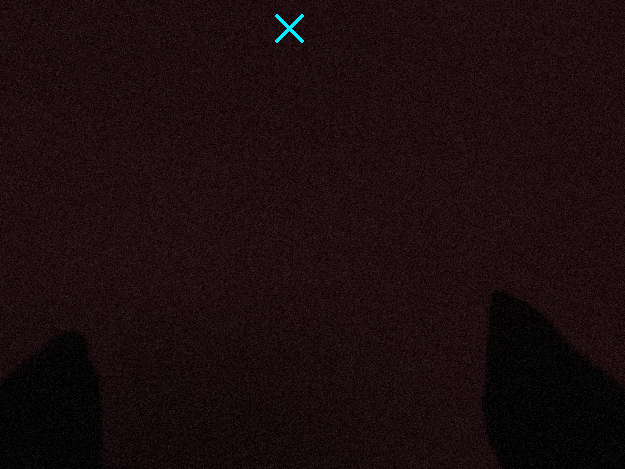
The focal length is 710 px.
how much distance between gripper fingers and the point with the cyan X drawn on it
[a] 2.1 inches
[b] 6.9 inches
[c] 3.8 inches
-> b
